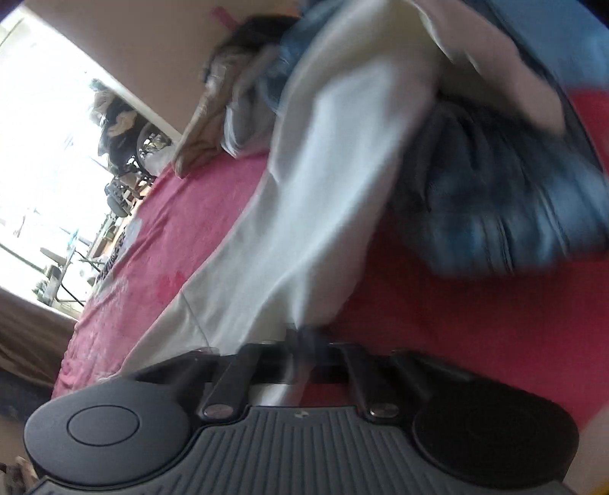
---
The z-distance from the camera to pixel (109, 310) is 37.8 cm.
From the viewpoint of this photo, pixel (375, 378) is 7.2 cm away.
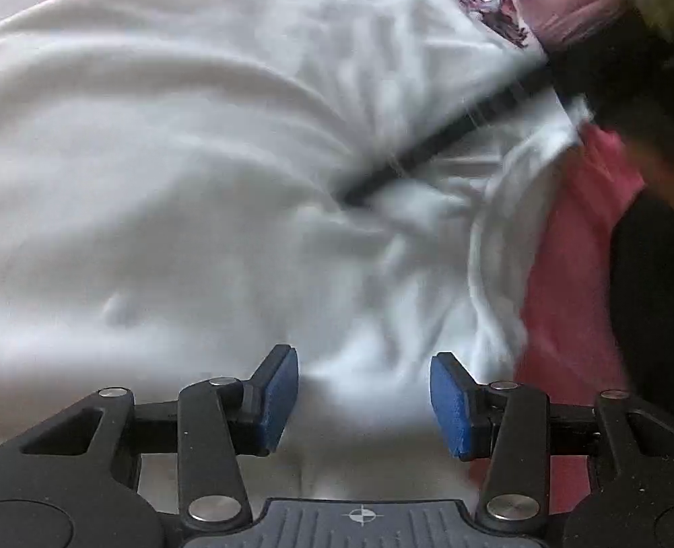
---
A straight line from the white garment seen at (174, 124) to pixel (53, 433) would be 15.4 cm long.
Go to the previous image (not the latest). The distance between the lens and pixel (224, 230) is 27.3 cm.
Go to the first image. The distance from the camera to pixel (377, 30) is 9.4 cm.
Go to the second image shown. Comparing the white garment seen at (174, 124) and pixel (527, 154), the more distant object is pixel (527, 154).
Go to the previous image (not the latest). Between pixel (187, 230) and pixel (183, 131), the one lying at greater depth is pixel (183, 131).
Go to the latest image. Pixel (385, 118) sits 26.4 cm from the camera.
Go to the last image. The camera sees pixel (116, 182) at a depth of 17.4 cm.
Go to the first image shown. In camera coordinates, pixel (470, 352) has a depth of 10.8 cm.
